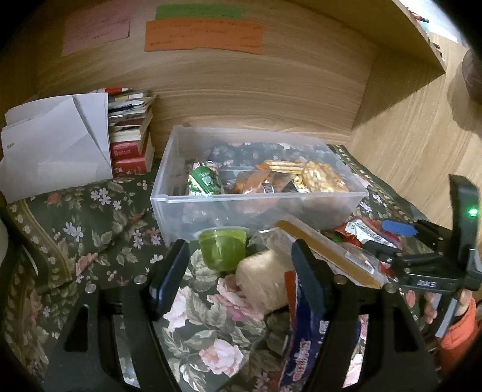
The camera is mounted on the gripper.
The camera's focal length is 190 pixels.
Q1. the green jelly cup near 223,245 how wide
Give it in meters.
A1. roughly 0.043 m

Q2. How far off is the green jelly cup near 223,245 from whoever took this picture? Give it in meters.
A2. roughly 0.167 m

